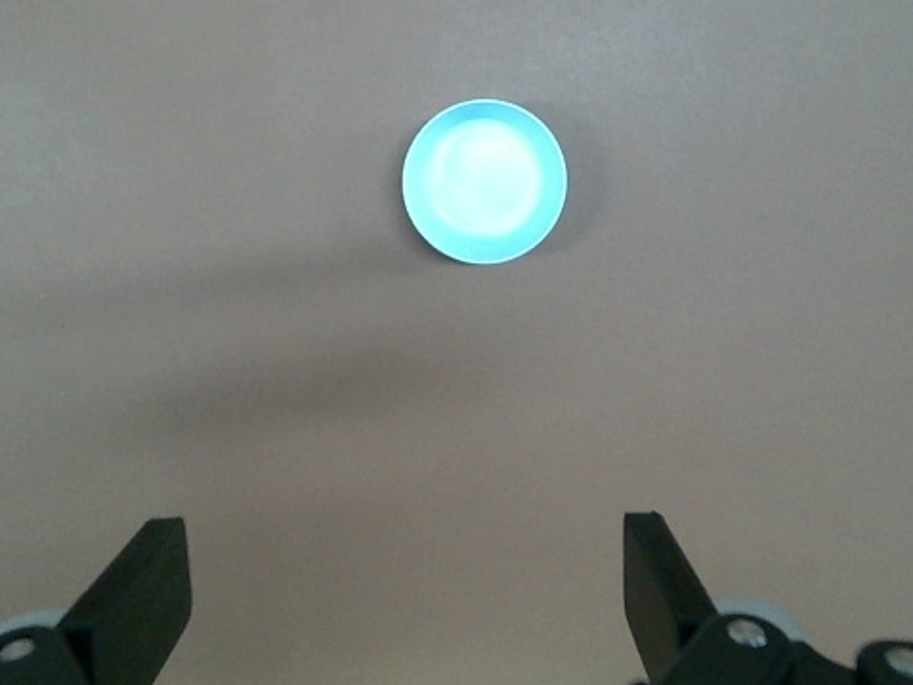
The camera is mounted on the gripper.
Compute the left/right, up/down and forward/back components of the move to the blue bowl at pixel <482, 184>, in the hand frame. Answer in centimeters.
right by 3.5 centimetres, up by 6.9 centimetres, forward by 42.3 centimetres
